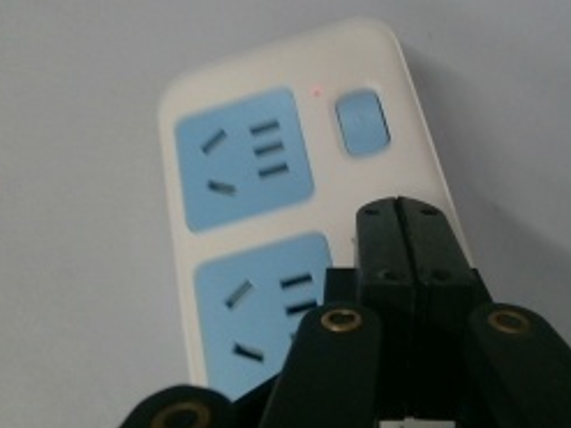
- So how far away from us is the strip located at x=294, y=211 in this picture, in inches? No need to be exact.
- 5 inches
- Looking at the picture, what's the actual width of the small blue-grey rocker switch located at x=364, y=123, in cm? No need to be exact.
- 1 centimeter
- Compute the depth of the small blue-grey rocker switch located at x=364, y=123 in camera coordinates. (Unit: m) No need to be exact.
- 0.13 meters
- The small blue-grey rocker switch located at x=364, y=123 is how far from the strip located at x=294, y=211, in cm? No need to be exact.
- 3 centimeters
